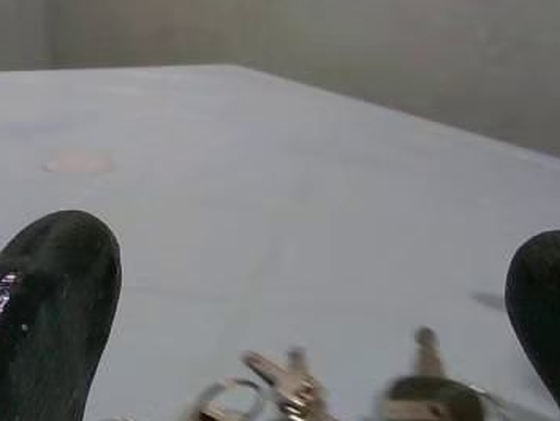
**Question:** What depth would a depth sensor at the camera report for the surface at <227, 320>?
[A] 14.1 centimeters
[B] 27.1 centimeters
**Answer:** B

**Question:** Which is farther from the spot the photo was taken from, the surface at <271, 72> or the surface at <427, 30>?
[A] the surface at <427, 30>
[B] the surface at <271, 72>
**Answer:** B

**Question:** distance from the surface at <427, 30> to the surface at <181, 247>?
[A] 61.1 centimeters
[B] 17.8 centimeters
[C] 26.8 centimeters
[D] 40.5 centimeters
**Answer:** A

